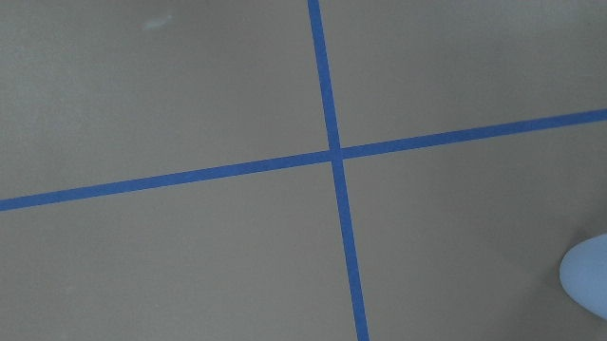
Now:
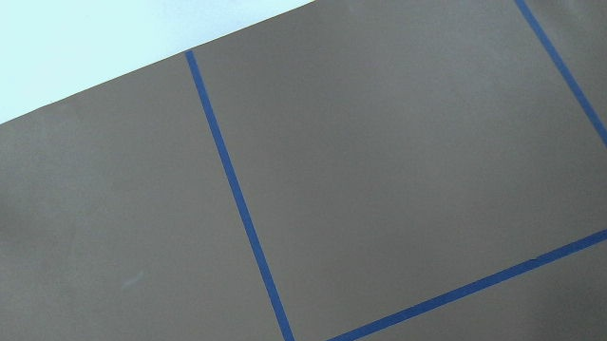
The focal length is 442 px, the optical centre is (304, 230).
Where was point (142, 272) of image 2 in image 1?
[170, 14]
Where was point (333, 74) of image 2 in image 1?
out of view
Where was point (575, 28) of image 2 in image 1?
out of view
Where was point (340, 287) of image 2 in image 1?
[406, 85]
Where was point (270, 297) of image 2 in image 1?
[320, 79]
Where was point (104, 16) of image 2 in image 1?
out of view
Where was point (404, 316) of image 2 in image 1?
[471, 134]
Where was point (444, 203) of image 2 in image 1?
[554, 13]
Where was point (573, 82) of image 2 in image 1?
out of view
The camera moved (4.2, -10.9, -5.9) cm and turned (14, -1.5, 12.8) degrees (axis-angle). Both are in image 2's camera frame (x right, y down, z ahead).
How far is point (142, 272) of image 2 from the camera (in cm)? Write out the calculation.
In image 1: (170, 14)
Lens distortion: small
With the camera's turn undone = (170, 14) rotated by (-14, 1.5, -12.8) degrees = (162, 166)
Disparity in y = 166 − 272 = -106 px
Pixels from centre = 166 − 230 = -64 px
Depth = (focal length × move down − pixels from centre × move ahead) / disparity = (442 × (-10.9) − (-64) × (-5.9)) / (-106) = (-4817.8 − 377.6) / (-106) = -5195.4 / (-106) = 49.0 cm
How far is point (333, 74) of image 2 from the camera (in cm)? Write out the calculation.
In image 1: out of view, so can't triangulate
Depth by eye ≈ 53.2 cm
